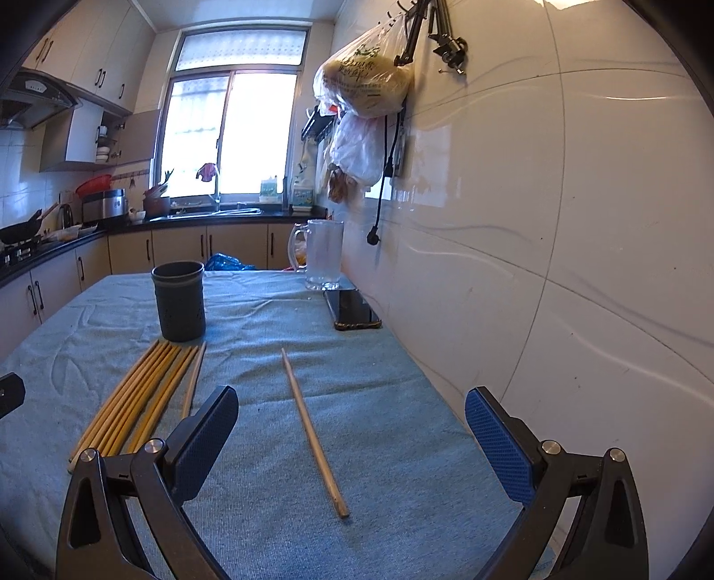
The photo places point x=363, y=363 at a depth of 353 mm.
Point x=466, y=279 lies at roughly 449 mm from the camera.
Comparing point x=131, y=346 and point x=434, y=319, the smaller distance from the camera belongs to point x=131, y=346.
